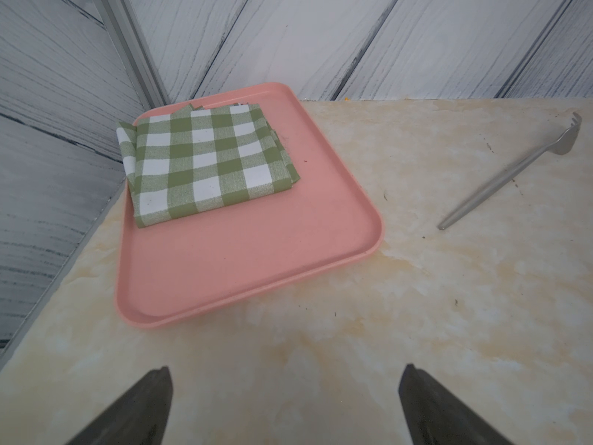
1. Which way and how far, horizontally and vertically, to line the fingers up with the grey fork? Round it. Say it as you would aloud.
right twenty-nine centimetres, up five centimetres
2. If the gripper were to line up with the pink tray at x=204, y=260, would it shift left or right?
left
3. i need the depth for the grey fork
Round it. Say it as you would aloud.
twenty-six centimetres
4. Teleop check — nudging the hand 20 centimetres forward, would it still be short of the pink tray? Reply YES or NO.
NO
